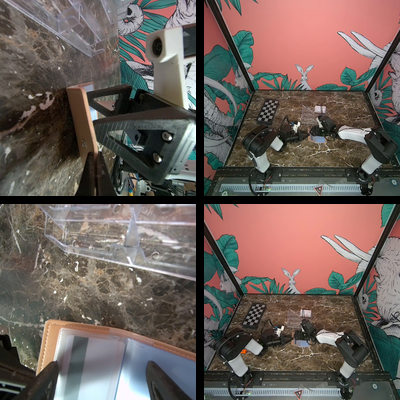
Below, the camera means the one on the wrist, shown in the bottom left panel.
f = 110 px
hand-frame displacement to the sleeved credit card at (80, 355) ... left 1.5 centimeters, up 1.1 centimeters, forward 0.2 centimeters
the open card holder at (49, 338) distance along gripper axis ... 1.4 centimeters
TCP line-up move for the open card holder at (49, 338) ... left 4.4 centimeters, up 1.8 centimeters
